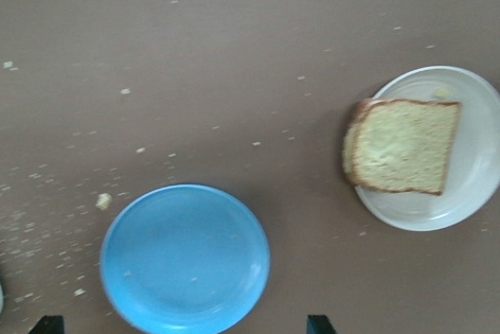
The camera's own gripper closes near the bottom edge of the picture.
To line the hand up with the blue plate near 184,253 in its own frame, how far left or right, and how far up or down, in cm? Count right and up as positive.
-2.5, -7.1
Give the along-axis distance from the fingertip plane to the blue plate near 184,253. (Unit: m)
0.334
